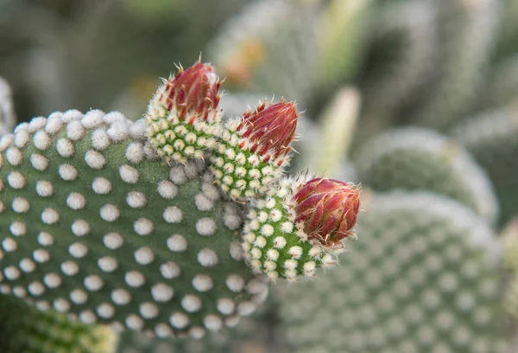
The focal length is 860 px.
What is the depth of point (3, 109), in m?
0.284
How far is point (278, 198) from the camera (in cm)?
23.6
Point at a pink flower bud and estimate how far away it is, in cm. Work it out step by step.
Position in the image: (327, 209)
Edges: (319, 178), (335, 244)
Size in pixels = sqrt((335 - 319)**2 + (244 - 178)**2) = 68 px
Actual size ~ 1.8 cm
Distance = focal length * actual size / size in pixels = 860 * 1.8 / 68 = 22.8 cm
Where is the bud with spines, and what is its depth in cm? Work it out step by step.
Position in the image: (300, 227)
Edges: (248, 261), (358, 187)
Size in pixels = sqrt((358 - 248)**2 + (261 - 187)**2) = 133 px
Actual size ~ 3.6 cm
Distance = focal length * actual size / size in pixels = 860 * 3.6 / 133 = 23.3 cm
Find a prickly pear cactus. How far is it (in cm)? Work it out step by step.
Position in the image: (425, 167)
Edges: (361, 148), (492, 189)
Size in pixels = sqrt((492 - 361)**2 + (189 - 148)**2) = 137 px
Actual size ~ 7.1 cm
Distance = focal length * actual size / size in pixels = 860 * 7.1 / 137 = 44.6 cm
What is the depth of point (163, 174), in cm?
23.9
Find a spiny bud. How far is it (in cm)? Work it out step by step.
Position in the image: (185, 114)
Edges: (168, 162), (202, 63)
Size in pixels = sqrt((202 - 168)**2 + (162 - 63)**2) = 105 px
Actual size ~ 2.8 cm
Distance = focal length * actual size / size in pixels = 860 * 2.8 / 105 = 22.9 cm
